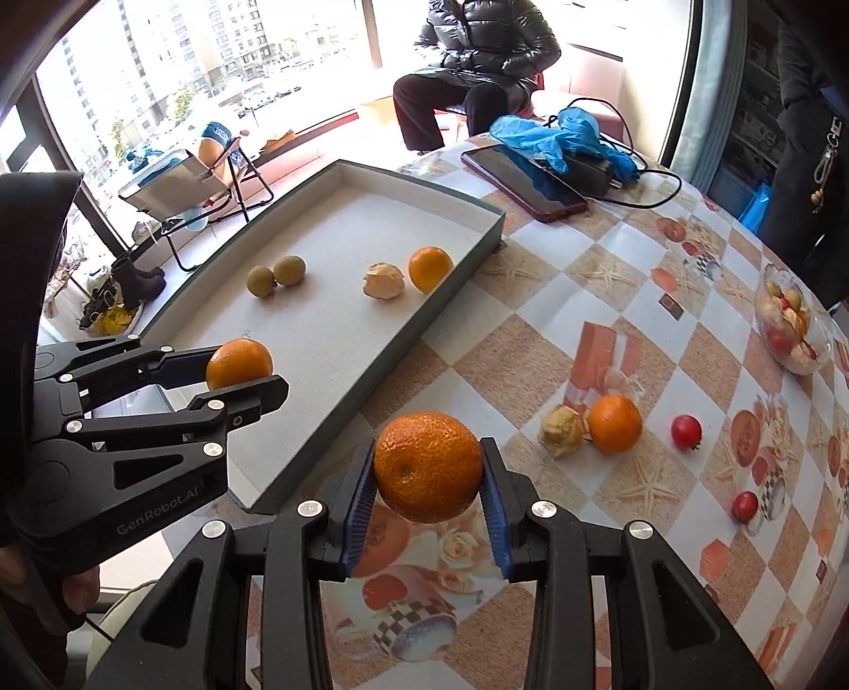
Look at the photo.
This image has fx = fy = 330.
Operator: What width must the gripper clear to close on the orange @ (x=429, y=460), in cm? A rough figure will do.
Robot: 3
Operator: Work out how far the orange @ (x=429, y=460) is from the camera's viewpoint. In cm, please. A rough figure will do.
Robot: 10
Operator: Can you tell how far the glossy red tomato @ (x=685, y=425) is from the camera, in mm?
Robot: 167
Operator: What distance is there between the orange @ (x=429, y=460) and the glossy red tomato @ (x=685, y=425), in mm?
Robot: 187
